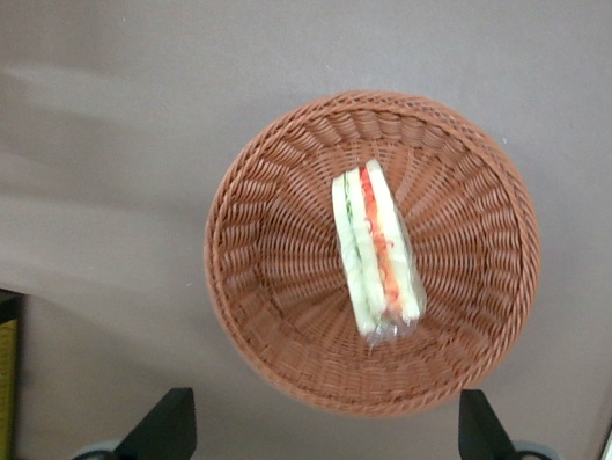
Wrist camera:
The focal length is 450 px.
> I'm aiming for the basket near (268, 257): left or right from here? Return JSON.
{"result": "left"}
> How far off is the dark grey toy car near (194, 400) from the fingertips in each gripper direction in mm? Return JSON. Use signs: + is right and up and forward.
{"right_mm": null, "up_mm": null, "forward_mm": null}
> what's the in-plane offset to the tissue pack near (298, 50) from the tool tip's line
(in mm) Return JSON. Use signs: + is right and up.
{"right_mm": null, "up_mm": null}
